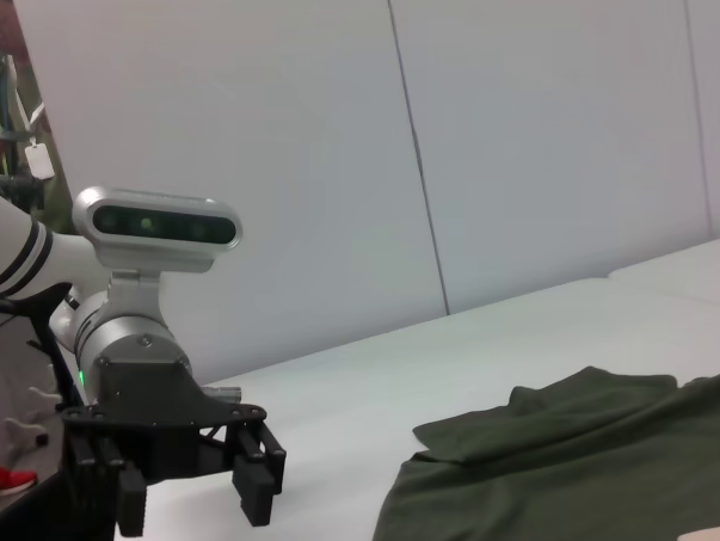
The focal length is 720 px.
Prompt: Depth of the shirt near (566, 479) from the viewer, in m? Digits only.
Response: 0.454

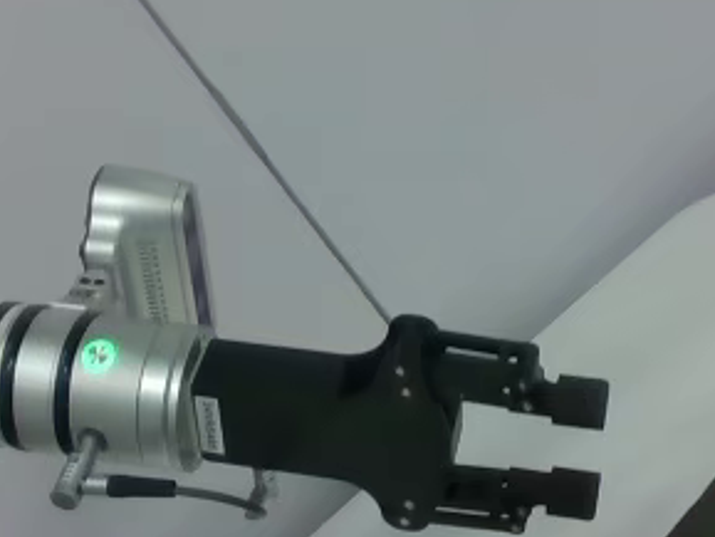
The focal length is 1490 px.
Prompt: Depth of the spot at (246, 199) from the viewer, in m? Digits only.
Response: 0.875

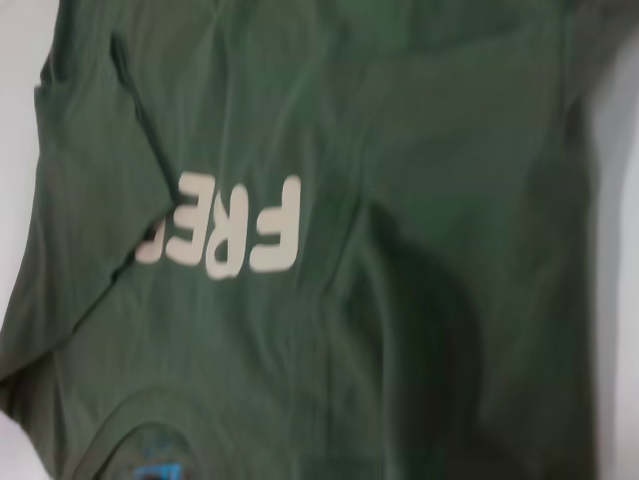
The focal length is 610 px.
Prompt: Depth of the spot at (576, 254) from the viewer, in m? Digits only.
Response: 0.202

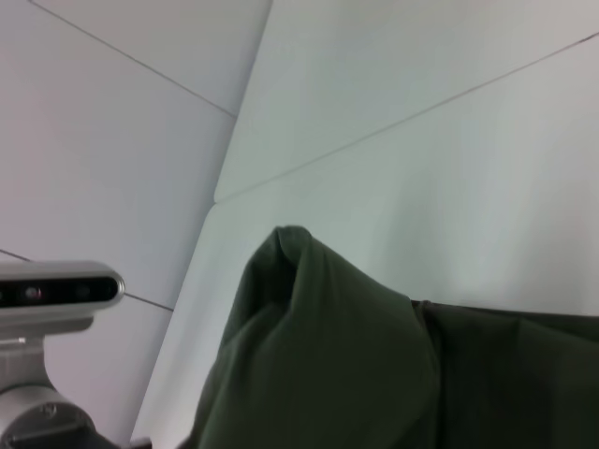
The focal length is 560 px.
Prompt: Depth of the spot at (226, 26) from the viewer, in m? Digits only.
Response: 1.135

